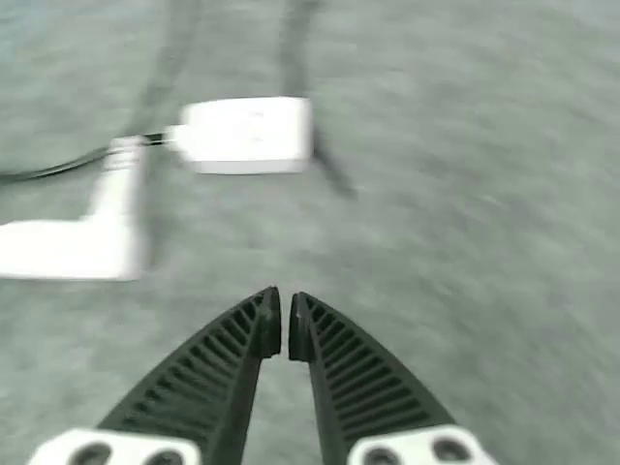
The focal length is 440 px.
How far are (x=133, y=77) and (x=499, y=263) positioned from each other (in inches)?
7.86

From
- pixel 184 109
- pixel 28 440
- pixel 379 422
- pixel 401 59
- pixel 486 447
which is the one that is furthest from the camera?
pixel 401 59

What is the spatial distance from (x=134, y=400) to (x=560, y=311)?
0.197m

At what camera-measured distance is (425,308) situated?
20.3 cm

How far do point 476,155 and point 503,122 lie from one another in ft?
0.085

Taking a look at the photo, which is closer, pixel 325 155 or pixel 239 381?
pixel 239 381

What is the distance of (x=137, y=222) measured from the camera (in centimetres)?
19.7

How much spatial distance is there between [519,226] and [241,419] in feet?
0.578

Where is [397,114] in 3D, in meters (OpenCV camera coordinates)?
(0.040, -0.061, 0.226)

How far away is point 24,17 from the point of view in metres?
0.214

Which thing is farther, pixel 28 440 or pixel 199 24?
pixel 199 24

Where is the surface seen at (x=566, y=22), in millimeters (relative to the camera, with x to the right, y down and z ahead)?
(143, -122, 254)

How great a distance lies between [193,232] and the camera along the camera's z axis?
199 millimetres

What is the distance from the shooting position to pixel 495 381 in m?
0.199

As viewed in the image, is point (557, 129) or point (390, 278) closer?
point (390, 278)

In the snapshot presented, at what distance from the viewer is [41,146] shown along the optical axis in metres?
0.200

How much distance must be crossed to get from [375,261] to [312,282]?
0.104ft

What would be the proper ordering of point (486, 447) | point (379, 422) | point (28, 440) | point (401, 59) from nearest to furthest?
1. point (379, 422)
2. point (28, 440)
3. point (486, 447)
4. point (401, 59)

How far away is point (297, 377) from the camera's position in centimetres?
19.0

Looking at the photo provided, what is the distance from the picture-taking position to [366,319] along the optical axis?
0.652ft

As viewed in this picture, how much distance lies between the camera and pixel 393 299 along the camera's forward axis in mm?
202

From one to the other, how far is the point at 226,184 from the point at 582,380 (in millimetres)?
190

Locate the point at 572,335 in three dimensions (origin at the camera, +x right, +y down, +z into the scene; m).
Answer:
(0.120, 0.049, 0.209)
